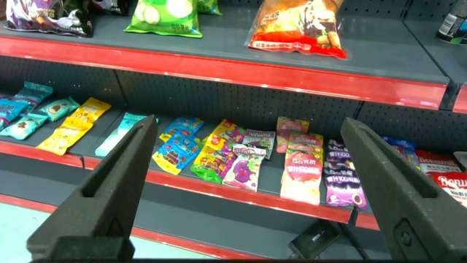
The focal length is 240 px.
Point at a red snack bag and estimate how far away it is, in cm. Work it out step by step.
Pixel: (294, 25)
Opposite edges: (252, 29), (336, 29)
Span in the image = 336 - 252 = 84 px
Real span ~ 15.4 cm
Depth = focal length * real span / span in the image = 240 * 15.4 / 84 = 44.0 cm
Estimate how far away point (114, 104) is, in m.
0.990
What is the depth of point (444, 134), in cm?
76.9
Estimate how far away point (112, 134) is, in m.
0.853
